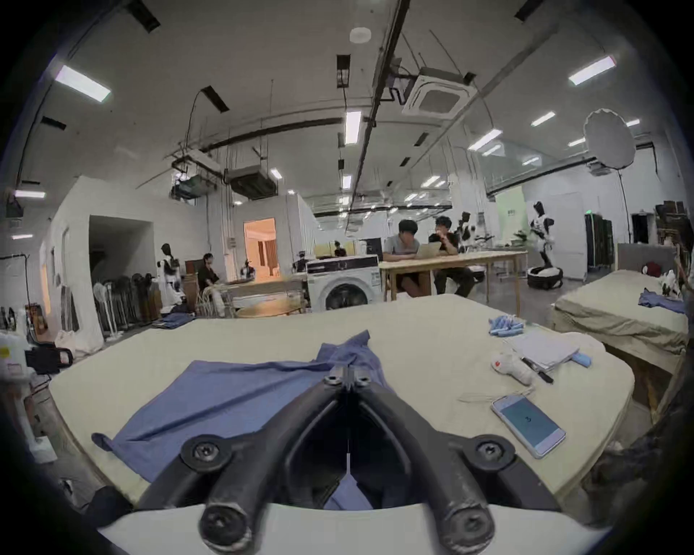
I need to know: is pixel (x=219, y=159) nearer the camera than pixel (x=476, y=399) is?
(A) No
(B) Yes
A
distance from camera to pixel (x=240, y=240)?
(A) 10 feet
(B) 5 feet
(C) 41 feet
(D) 21 feet
D
Distance of pixel (x=219, y=159) relative to pixel (x=246, y=185)?
(A) 5 feet
(B) 3 feet
A
need distance pixel (x=476, y=399) to pixel (x=500, y=292)
(A) 12 feet
(B) 6 feet
A
Between pixel (x=308, y=160) and pixel (x=500, y=292), which is further from where the shot was taken?
(A) pixel (x=308, y=160)
(B) pixel (x=500, y=292)
A
I want the one farther from the camera, pixel (x=448, y=347) or pixel (x=246, y=185).
(A) pixel (x=246, y=185)
(B) pixel (x=448, y=347)
A
How far is pixel (x=308, y=160) from pixel (x=240, y=240)?
(A) 15 feet
(B) 9 feet
A
